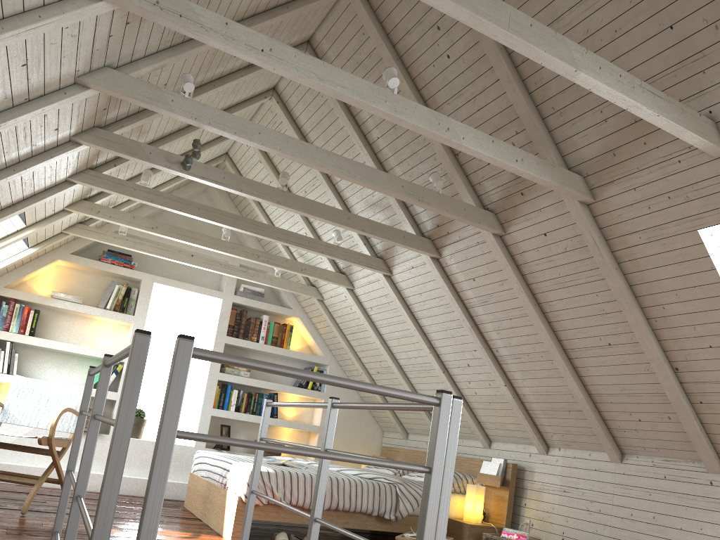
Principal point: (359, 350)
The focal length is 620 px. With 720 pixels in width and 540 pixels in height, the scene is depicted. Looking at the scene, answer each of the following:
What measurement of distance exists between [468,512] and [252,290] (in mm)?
2795

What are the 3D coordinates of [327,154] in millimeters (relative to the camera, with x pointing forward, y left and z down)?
(2827, 149, -896)

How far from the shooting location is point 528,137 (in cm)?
281

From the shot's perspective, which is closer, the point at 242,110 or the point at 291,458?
the point at 242,110

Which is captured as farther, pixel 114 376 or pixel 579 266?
pixel 114 376

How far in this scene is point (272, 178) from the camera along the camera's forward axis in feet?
15.6

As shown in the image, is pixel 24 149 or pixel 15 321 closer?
pixel 24 149

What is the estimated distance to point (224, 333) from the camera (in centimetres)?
553

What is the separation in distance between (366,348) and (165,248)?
72.2 inches

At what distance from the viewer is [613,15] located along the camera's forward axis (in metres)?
2.22

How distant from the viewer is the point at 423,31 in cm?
290

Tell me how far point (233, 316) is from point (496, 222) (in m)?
3.04

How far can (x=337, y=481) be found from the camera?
3899 millimetres

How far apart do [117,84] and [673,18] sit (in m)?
2.04

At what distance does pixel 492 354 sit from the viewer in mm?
3995

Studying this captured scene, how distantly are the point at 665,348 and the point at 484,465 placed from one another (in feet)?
6.04

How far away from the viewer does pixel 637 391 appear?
127 inches

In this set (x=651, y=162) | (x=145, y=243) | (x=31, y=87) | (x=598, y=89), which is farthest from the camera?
(x=145, y=243)

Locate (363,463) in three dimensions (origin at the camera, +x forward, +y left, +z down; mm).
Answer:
(1431, -9, 262)

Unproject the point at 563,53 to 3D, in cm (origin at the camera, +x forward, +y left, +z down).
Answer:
(186, -61, -89)

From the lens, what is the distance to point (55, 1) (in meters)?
1.83

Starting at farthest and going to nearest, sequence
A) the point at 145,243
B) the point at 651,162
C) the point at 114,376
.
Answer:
1. the point at 114,376
2. the point at 145,243
3. the point at 651,162

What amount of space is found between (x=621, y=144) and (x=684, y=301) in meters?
0.75
